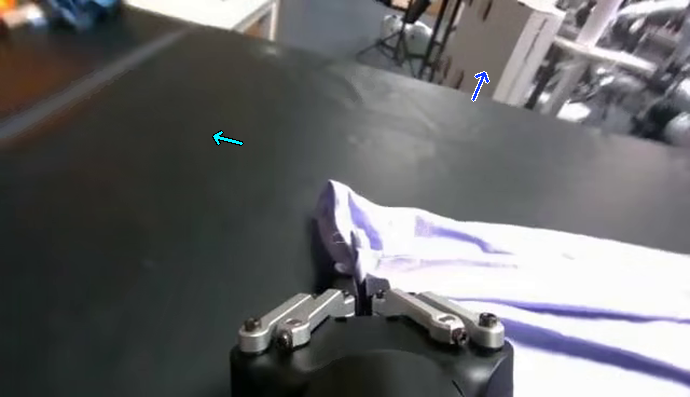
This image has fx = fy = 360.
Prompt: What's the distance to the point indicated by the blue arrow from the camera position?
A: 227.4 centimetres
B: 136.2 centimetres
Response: B

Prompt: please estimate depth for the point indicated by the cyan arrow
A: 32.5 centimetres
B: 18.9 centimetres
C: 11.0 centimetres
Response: A

